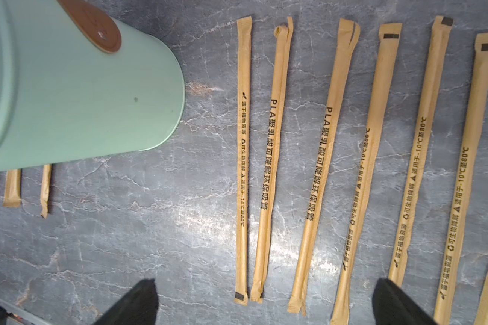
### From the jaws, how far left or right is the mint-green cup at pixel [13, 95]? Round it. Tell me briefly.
Just about 11 cm left.

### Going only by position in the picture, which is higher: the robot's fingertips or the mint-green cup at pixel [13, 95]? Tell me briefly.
In the picture, the mint-green cup at pixel [13, 95] appears higher than the robot's fingertips.

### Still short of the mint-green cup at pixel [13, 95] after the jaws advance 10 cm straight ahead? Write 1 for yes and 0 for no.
0

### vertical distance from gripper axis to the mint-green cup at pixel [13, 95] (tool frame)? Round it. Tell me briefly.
I'd say 6 cm up.

